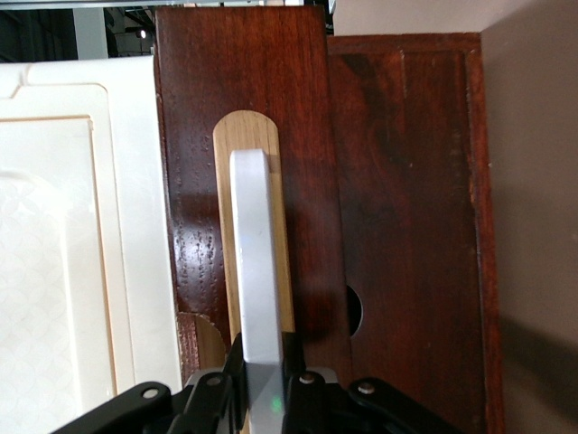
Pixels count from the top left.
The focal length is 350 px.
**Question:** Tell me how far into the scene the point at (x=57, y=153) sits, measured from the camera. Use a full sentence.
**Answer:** Looking through the camera, the point at (x=57, y=153) is about 8.3 inches away.

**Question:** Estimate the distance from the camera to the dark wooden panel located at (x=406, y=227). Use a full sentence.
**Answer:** The dark wooden panel located at (x=406, y=227) is at a depth of 8.7 inches.

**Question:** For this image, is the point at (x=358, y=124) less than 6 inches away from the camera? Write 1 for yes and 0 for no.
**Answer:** 0

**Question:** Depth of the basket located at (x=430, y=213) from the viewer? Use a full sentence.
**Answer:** No basket in view, so I can't say.

